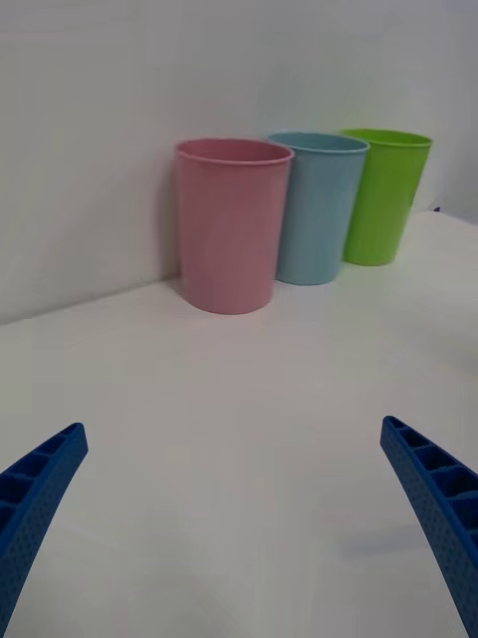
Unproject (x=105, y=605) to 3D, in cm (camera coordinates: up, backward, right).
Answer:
(-19.4, -26.5, -9.0)

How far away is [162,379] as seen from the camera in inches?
18.47

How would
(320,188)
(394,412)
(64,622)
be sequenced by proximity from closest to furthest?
(64,622) → (394,412) → (320,188)

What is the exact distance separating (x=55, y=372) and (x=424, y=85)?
88.3 cm

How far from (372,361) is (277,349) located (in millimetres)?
125

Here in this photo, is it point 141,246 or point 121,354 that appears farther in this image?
point 141,246

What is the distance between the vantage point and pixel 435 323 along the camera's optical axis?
58.9cm

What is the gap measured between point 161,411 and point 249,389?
104mm

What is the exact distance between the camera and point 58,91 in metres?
0.466

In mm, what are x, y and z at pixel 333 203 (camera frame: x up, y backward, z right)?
(181, -603, 148)

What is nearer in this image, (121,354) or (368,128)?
(121,354)

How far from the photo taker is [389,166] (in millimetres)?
650

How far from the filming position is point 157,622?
25.7 cm

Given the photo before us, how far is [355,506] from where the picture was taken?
0.332m

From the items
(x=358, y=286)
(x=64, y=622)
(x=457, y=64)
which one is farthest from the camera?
(x=457, y=64)

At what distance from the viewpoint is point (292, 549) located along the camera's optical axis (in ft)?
0.983

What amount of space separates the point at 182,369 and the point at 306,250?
297mm

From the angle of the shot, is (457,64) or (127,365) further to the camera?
(457,64)

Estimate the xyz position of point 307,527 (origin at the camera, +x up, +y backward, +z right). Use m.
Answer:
(-0.168, -0.315, 0.057)

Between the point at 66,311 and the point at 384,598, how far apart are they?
51.9 cm

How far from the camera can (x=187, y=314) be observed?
58.9 centimetres

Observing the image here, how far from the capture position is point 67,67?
46.0 cm

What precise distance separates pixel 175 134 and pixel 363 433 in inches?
18.75
